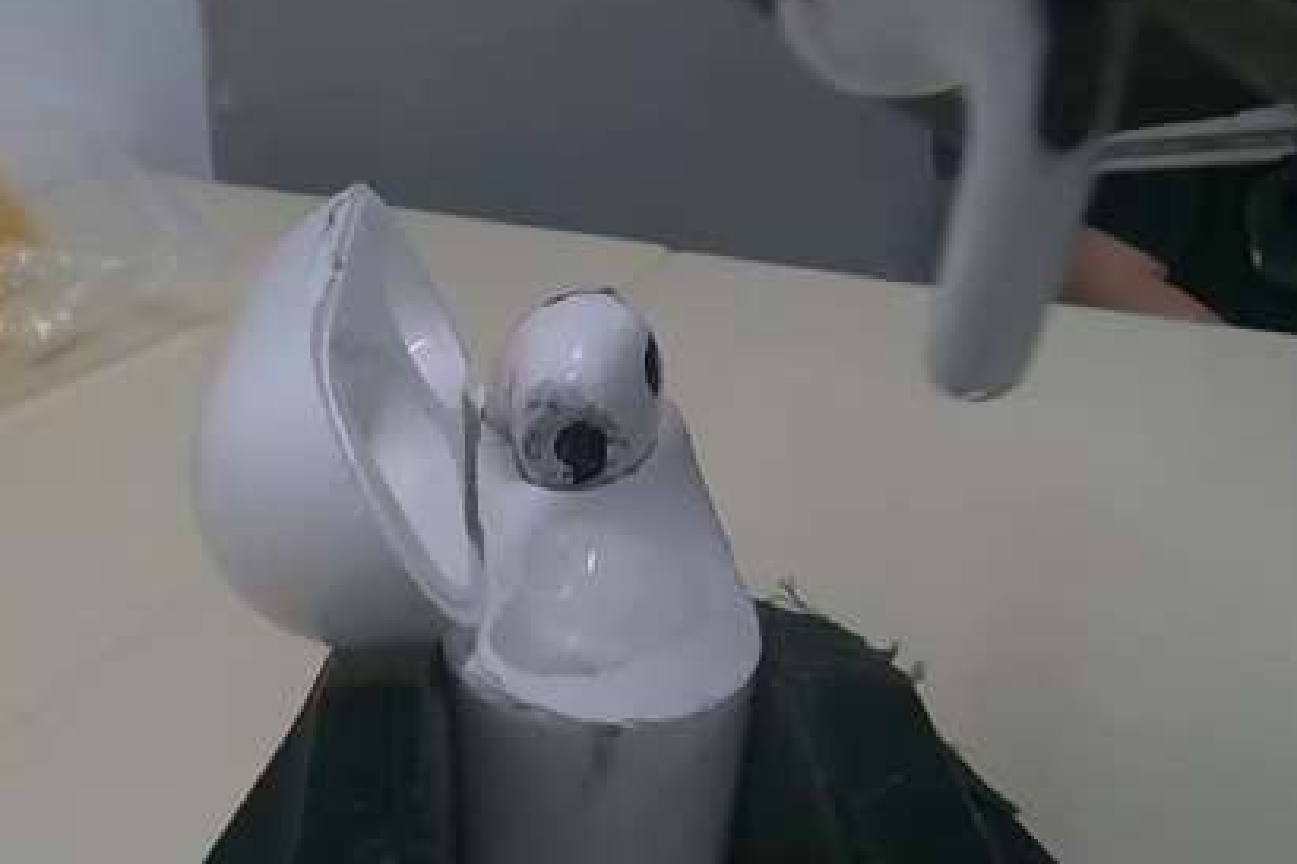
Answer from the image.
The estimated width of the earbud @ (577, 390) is 0.012 meters.
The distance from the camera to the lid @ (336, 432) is 0.072 meters.
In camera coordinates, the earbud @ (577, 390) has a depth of 0.078 meters.
